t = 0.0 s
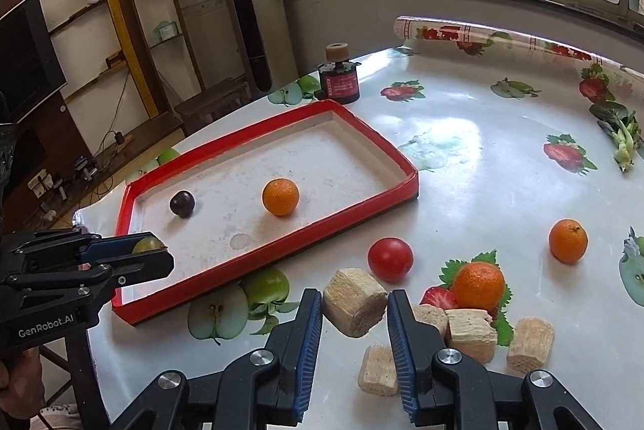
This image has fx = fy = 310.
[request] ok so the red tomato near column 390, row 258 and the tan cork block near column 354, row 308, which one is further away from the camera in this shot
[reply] the red tomato
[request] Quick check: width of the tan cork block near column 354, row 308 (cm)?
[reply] 2.7 centimeters
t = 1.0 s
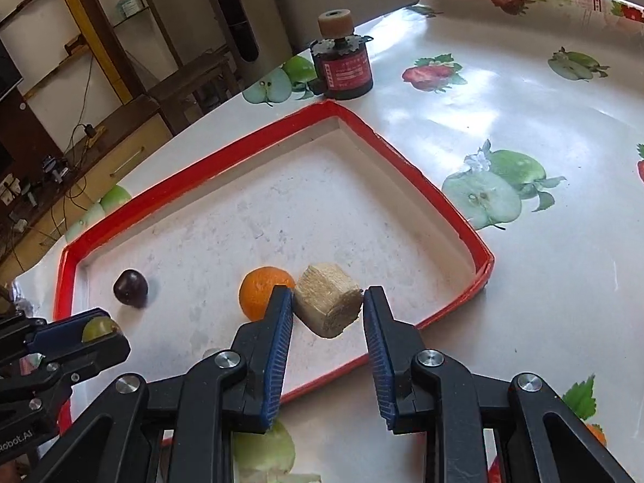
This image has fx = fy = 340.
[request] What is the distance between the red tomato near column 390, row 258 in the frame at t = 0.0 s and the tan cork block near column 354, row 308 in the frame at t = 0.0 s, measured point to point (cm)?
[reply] 10.5 centimeters
